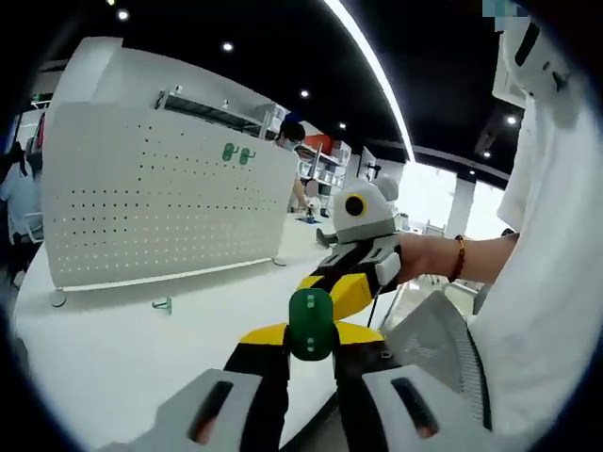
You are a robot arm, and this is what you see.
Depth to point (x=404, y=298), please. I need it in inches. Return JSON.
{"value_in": 92.3}

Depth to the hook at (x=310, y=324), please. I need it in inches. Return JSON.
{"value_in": 3.8}

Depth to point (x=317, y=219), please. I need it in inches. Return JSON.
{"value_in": 75.0}

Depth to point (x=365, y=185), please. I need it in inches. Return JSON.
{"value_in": 8.5}

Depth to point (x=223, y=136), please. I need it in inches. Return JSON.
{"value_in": 15.9}

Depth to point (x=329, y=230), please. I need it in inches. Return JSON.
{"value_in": 59.7}

